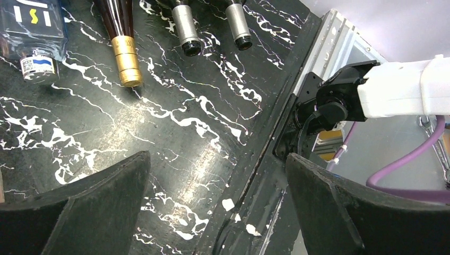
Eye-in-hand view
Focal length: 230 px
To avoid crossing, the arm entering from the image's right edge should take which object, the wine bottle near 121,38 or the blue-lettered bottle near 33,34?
the wine bottle
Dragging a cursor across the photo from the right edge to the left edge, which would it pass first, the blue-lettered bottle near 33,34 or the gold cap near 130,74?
the gold cap
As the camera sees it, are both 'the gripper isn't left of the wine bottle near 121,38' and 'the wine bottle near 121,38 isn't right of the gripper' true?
yes
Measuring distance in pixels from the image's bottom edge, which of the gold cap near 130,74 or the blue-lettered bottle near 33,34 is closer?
the gold cap
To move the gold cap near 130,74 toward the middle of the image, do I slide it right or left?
right
